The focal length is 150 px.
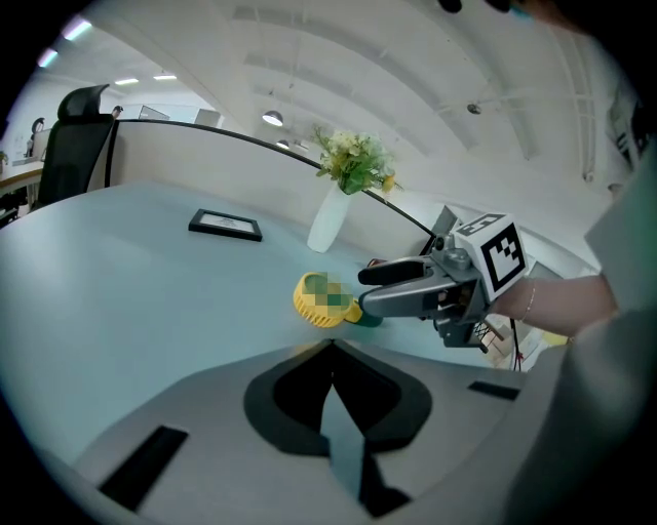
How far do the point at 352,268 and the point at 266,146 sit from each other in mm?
547

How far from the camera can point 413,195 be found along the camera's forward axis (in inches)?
158.73

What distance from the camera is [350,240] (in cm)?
73.5

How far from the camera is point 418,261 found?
0.646ft

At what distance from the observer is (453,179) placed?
9.337ft

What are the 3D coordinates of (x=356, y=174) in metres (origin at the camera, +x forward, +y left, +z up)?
(0.317, -0.061, 0.201)

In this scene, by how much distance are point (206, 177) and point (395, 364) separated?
76.2 centimetres

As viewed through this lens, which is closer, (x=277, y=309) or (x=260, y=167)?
(x=277, y=309)

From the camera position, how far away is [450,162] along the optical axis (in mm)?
2839

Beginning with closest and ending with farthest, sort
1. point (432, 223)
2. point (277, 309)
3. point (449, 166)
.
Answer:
point (277, 309) → point (449, 166) → point (432, 223)

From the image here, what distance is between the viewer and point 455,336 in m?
0.149

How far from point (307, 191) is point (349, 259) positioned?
33.4 cm

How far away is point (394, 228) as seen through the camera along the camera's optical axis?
2.480 ft

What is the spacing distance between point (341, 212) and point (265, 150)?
1.333ft

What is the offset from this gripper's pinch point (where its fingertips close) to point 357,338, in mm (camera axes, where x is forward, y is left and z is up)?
(92, -31, -52)

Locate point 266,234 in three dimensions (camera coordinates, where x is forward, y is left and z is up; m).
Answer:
(0.386, 0.166, 0.078)

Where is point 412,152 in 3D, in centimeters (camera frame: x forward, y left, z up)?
(347.5, -230.4, 313.3)

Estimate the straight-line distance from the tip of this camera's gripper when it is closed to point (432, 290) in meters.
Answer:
0.096

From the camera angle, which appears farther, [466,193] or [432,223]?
[432,223]

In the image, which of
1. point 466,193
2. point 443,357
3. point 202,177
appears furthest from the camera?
point 466,193

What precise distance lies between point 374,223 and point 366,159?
465 millimetres

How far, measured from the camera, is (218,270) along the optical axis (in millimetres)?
195

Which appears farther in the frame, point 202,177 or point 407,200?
point 407,200

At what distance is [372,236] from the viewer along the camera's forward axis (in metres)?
0.749

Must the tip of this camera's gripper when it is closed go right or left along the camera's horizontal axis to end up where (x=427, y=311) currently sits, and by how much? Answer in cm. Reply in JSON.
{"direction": "right", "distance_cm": 9.1}

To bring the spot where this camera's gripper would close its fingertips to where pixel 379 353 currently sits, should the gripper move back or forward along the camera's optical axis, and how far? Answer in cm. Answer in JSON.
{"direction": "back", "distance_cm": 2.7}

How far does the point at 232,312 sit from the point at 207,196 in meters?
0.550
